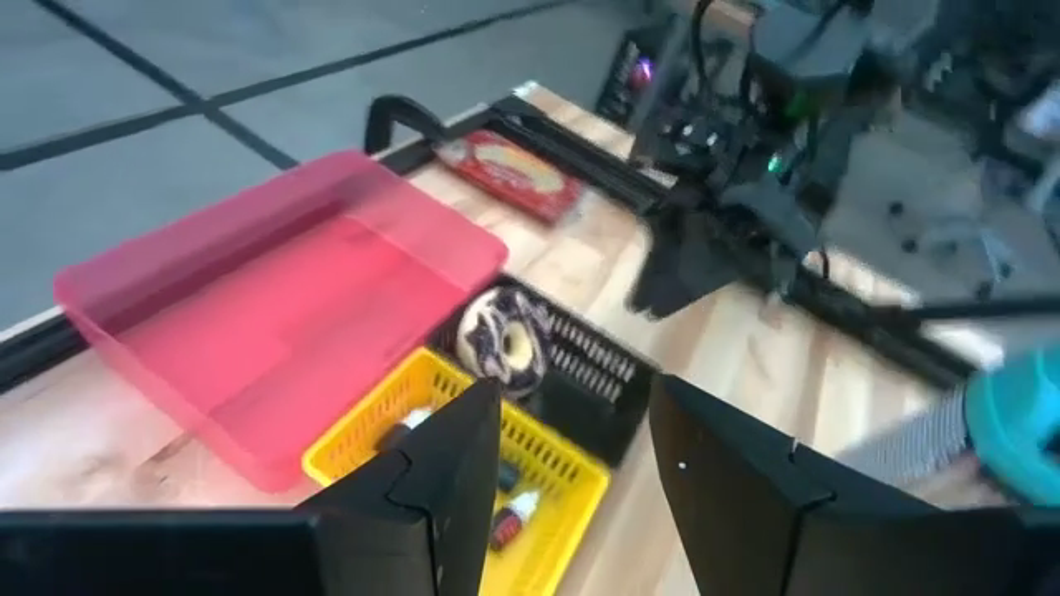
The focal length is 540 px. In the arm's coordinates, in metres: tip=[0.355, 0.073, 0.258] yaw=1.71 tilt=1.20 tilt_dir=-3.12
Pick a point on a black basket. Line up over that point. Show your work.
Black basket: pixel (590, 389)
Where the gripper would land: below the image
Offset right in the image ≈ 0.112 m
Offset up in the image ≈ 0.220 m
Image right, in the arm's axes = (cos(yaw), sin(yaw)) = (cos(1.71), sin(1.71)) = (-0.139, 0.990)
Image up, in the arm's axes = (-sin(yaw), cos(yaw)) = (-0.990, -0.139)
Move = offset right × image right + offset up × image up = 0.112 × (-0.139, 0.990) + 0.220 × (-0.990, -0.139) = (-0.233, 0.080) m
Target = tip + move = (0.355, 0.073) + (-0.233, 0.080) = (0.122, 0.153) m
Length of the move = √((-0.233)² + 0.080²) = 0.246 m
Lined up already (within 0.02 m)? 0.246 ≥ 0.02, so no
